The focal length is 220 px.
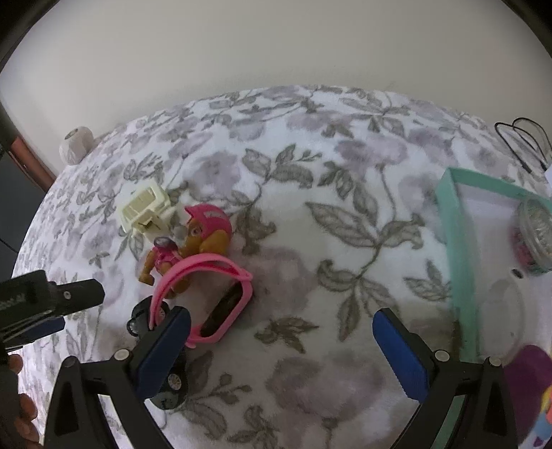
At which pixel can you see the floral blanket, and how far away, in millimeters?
(311, 249), 147 millimeters

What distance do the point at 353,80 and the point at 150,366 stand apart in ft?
1.337

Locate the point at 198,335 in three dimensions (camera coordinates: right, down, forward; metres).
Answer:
(-0.048, 0.067, 0.116)

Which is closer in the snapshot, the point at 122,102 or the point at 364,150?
the point at 364,150

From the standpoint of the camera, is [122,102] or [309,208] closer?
[309,208]

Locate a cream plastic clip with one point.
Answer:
(144, 206)

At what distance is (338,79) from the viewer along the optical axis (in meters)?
0.295

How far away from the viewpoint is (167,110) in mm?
366

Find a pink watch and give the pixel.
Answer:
(219,299)

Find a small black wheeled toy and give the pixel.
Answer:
(168, 377)

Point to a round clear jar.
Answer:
[538, 235]

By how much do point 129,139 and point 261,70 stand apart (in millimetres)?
279

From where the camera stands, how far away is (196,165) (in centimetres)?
22.5

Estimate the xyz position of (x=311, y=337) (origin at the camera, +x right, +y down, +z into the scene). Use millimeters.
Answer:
(21, 66, 116)

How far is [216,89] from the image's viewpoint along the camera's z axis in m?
0.356

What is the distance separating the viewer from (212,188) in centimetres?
19.9

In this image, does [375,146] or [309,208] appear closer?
[309,208]

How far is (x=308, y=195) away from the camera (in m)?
0.172

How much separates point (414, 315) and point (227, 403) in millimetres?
130

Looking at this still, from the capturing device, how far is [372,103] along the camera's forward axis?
24.1 cm

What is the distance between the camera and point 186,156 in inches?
9.55

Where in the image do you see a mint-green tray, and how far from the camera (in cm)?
(458, 249), 10.5 cm

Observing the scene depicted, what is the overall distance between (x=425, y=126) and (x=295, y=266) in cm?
23.2
